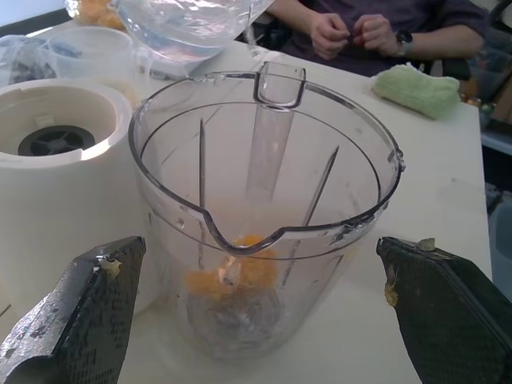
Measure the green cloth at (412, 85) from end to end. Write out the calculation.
Real size ≈ 13.2 cm
Endpoints: (381, 72), (457, 104)
Size in the image = √((457 - 381)² + (104 - 72)²) = 82 px
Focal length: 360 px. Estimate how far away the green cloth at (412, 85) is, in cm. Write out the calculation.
Distance from the camera = focal length × real size / size in the image = 360 × 13.2 / 82 = 58.0 cm
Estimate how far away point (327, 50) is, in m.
0.87
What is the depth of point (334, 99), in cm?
20.4
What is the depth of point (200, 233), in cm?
13.8
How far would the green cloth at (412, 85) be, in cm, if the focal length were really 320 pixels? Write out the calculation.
Distance from the camera = focal length × real size / size in the image = 320 × 13.2 / 82 = 51.5 cm
